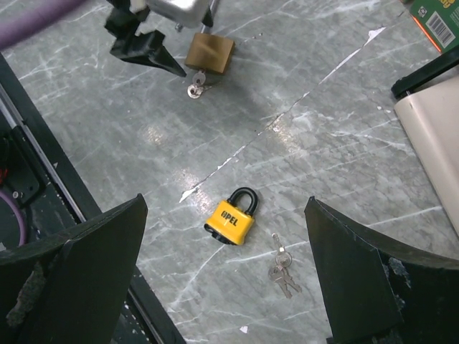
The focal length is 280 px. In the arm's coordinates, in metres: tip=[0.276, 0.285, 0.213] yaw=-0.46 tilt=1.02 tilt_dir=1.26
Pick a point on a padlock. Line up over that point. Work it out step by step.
Padlock: at (230, 223)
Where the gripper would land: (270, 206)
Error right in the picture ≈ -0.043 m
Error up in the picture ≈ -0.020 m
Picture right, in the arm's axes = (cos(yaw), sin(yaw)) = (cos(-0.46), sin(-0.46)) = (0.896, -0.444)
Picture up, in the arm's axes = (-sin(yaw), cos(yaw)) = (0.444, 0.896)
Move = error right × picture right + error up × picture up = -0.043 × (0.896, -0.444) + (-0.020) × (0.444, 0.896) = (-0.047, 0.001) m
Target = tip + move = (0.276, 0.285) + (-0.047, 0.001) = (0.229, 0.286) m
Length of the move = √((-0.047)² + 0.001²) = 0.047 m
Already lined up (within 0.02 m)? 0.047 ≥ 0.02, so no
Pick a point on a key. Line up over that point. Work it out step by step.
Key: at (276, 275)
Where the gripper would land: (270, 206)
Error right in the picture ≈ 0.006 m
Error up in the picture ≈ -0.081 m
Picture right, in the arm's axes = (cos(yaw), sin(yaw)) = (cos(-0.46), sin(-0.46)) = (0.896, -0.444)
Picture up, in the arm's axes = (-sin(yaw), cos(yaw)) = (0.444, 0.896)
Move = error right × picture right + error up × picture up = 0.006 × (0.896, -0.444) + (-0.081) × (0.444, 0.896) = (-0.031, -0.075) m
Target = tip + move = (0.276, 0.285) + (-0.031, -0.075) = (0.245, 0.210) m
Length of the move = √((-0.031)² + (-0.075)²) = 0.081 m
Already lined up (within 0.02 m)? 0.081 ≥ 0.02, so no
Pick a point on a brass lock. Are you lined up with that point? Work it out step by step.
Brass lock: at (211, 50)
Where the gripper would land: (270, 206)
Error right in the picture ≈ -0.069 m
Error up in the picture ≈ 0.198 m
Picture right, in the arm's axes = (cos(yaw), sin(yaw)) = (cos(-0.46), sin(-0.46)) = (0.896, -0.444)
Picture up, in the arm's axes = (-sin(yaw), cos(yaw)) = (0.444, 0.896)
Move = error right × picture right + error up × picture up = -0.069 × (0.896, -0.444) + 0.198 × (0.444, 0.896) = (0.026, 0.208) m
Target = tip + move = (0.276, 0.285) + (0.026, 0.208) = (0.302, 0.493) m
Length of the move = √(0.026² + 0.208²) = 0.210 m
Lined up (within 0.02 m)? 0.210 ≥ 0.02, so no
